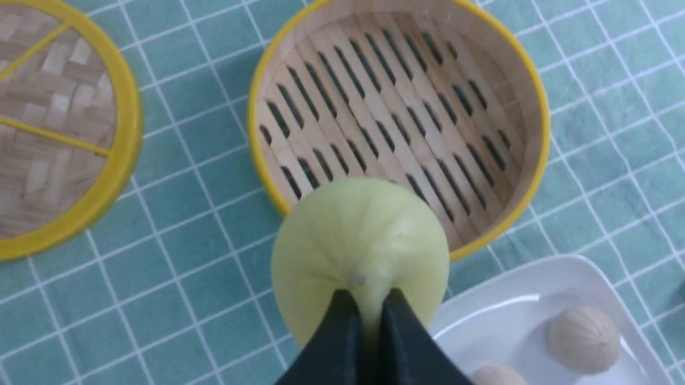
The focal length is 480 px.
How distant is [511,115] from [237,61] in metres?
0.23

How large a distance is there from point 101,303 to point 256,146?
7.01 inches

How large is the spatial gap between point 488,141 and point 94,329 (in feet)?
1.12

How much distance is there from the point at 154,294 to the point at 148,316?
0.057 feet

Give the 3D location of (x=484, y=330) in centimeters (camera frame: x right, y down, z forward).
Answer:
(11.0, 10.4, 38.2)

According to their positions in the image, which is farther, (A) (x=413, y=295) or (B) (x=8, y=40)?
(B) (x=8, y=40)

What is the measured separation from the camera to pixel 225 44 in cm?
41.4

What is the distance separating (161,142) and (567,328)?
1.146ft

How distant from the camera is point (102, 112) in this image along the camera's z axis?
1.236ft

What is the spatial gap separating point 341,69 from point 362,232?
0.30 metres

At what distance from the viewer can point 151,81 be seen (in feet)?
1.33

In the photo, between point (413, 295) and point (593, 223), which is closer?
point (413, 295)

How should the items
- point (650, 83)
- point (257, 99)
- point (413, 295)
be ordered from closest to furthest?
point (413, 295) < point (257, 99) < point (650, 83)

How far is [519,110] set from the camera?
1.254 feet

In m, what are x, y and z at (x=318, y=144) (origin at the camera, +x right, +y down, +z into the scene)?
(-0.021, -0.044, 0.386)

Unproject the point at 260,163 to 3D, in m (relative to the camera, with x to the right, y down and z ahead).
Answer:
(-0.058, -0.025, 0.337)

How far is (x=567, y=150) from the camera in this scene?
437mm

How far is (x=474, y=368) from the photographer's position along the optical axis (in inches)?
14.88

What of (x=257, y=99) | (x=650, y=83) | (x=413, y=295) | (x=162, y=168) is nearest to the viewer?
(x=413, y=295)

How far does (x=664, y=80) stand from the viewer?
0.46 m

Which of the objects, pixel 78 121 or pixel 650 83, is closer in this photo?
pixel 78 121

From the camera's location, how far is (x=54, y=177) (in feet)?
1.20

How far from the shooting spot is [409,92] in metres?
0.39
